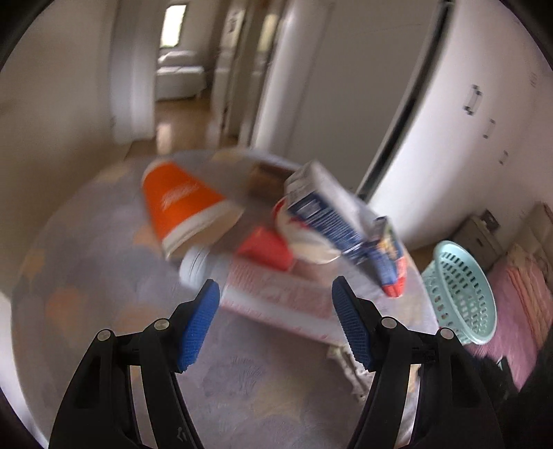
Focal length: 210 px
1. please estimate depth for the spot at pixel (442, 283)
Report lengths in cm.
The camera is 29.5 centimeters from the spot at pixel (442, 283).
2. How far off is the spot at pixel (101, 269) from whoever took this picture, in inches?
6.7 inches or so.
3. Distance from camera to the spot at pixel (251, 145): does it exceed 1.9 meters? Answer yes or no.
no
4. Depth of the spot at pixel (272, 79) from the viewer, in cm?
Estimated at 76.4 centimeters.
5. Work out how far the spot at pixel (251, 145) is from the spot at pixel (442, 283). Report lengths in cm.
Looks like 99.6 centimeters.
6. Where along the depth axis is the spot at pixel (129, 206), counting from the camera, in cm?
Around 22.8 centimeters.
